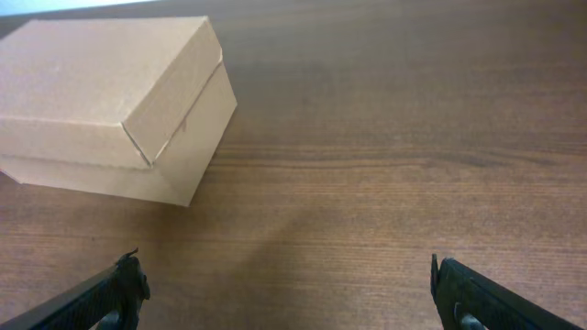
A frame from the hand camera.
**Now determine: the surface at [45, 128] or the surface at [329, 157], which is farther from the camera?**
The surface at [329, 157]

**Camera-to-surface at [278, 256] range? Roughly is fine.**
22 centimetres

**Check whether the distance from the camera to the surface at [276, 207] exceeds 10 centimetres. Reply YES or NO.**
YES

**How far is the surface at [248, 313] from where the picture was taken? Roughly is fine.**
20 centimetres

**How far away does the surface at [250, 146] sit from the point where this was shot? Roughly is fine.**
29 centimetres

